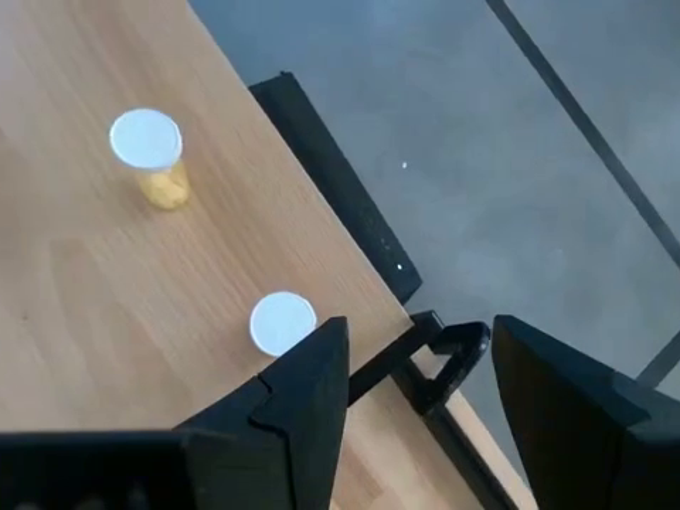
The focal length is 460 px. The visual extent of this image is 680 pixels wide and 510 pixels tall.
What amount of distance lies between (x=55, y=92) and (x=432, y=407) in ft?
1.110

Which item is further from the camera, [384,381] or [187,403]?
[384,381]

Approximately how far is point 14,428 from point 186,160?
5.90 inches

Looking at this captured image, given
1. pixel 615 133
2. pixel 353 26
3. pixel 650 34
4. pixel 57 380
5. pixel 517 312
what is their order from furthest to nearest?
pixel 650 34, pixel 615 133, pixel 353 26, pixel 517 312, pixel 57 380

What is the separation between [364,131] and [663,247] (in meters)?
1.176

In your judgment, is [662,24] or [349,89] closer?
[349,89]

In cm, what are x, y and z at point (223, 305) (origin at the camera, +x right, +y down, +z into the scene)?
(-6.1, 2.7, 24.9)

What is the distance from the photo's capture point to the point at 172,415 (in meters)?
0.229

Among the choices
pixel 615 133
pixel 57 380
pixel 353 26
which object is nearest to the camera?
pixel 57 380

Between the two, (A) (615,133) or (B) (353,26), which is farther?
(A) (615,133)

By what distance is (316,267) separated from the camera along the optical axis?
0.855ft

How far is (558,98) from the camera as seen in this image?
162.0cm

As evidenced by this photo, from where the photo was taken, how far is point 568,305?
1.435m

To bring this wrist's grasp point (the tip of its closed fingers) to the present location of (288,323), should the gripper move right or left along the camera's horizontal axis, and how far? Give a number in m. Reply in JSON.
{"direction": "left", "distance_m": 0.041}

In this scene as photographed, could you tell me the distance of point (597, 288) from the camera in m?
1.473

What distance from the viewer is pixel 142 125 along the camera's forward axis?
0.194 m

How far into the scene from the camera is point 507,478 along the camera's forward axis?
394 mm

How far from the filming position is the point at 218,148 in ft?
0.885

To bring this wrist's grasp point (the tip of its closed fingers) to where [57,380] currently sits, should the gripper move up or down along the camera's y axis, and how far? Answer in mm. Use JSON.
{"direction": "down", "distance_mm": 39}

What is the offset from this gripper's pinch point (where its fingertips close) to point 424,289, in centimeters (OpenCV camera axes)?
(23.1, 8.4, 123.7)

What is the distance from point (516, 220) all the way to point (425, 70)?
23.22 inches

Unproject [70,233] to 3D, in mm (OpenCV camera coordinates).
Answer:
(-135, -11, 242)

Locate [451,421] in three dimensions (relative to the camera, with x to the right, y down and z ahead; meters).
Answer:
(0.096, 0.143, 0.387)

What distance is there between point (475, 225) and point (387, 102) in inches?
19.12

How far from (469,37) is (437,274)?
88.2 centimetres

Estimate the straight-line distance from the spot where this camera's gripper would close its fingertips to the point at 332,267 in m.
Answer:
0.157

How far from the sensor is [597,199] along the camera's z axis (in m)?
1.557
